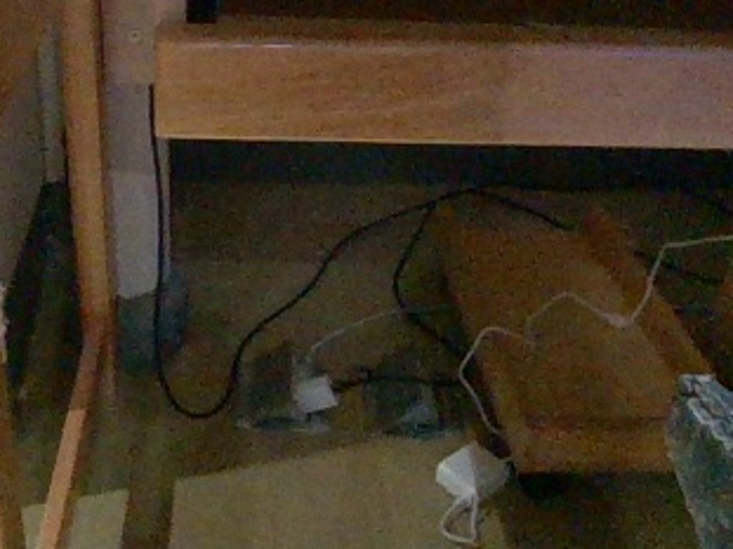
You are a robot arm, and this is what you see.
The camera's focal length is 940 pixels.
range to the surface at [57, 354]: 1.17 metres.
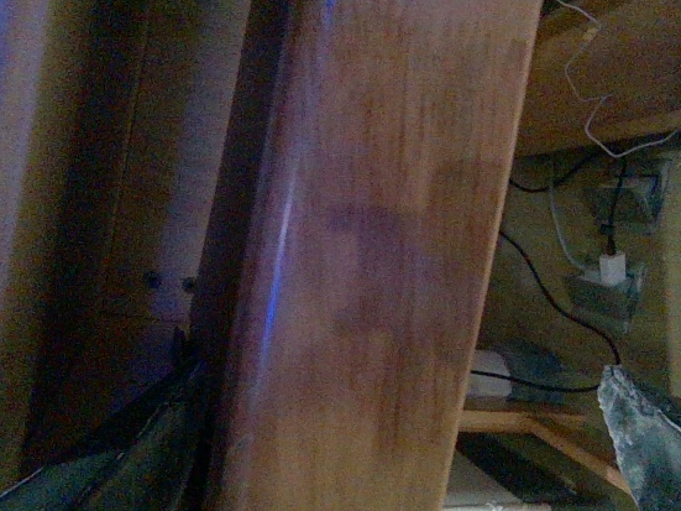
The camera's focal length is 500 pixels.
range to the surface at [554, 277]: 0.88 metres.
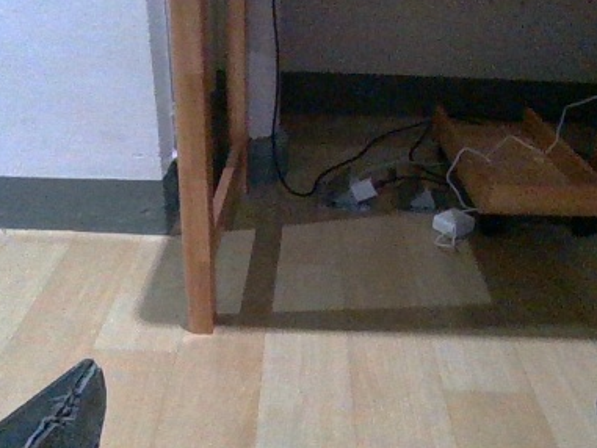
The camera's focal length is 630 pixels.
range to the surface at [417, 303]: 1.01 metres.
